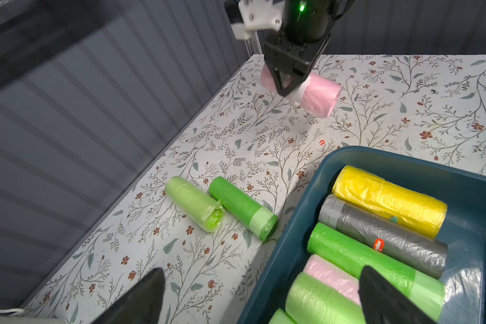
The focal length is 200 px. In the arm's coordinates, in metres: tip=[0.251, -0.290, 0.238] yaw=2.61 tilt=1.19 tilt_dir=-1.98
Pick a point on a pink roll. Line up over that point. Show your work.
Pink roll: at (319, 268)
Spot straight below the gripper: (300, 309)
Gap right in the image: about 0.025 m
Gap up in the image: about 0.042 m
Image right, in the arm's axes = (cos(yaw), sin(yaw)) = (cos(2.61), sin(2.61)) = (-0.862, 0.507)
Image up, in the arm's axes = (-sin(yaw), cos(yaw)) = (-0.507, -0.862)
Move = gap right * image right + gap up * image up = 0.025 * (-0.862, 0.507) + 0.042 * (-0.507, -0.862) = (-0.043, -0.024) m
New position = tip + move = (0.251, -0.290) + (-0.043, -0.024) = (0.208, -0.314) m
Length of the move = sqrt((-0.043)^2 + (-0.024)^2) = 0.049 m
Lined up already (within 0.02 m)? 0.049 >= 0.02, so no
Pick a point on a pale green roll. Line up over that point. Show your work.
Pale green roll: at (201, 207)
Spot straight below the gripper: (300, 309)
Gap right in the image: about -0.161 m
Gap up in the image: about 0.148 m
Image right, in the arm's axes = (cos(yaw), sin(yaw)) = (cos(2.61), sin(2.61)) = (-0.862, 0.507)
Image up, in the arm's axes = (-sin(yaw), cos(yaw)) = (-0.507, -0.862)
Move = gap right * image right + gap up * image up = -0.161 * (-0.862, 0.507) + 0.148 * (-0.507, -0.862) = (0.064, -0.209) m
New position = tip + move = (0.251, -0.290) + (0.064, -0.209) = (0.315, -0.499) m
Length of the move = sqrt(0.064^2 + (-0.209)^2) = 0.219 m
Lined up already (within 0.02 m)? 0.219 >= 0.02, so no
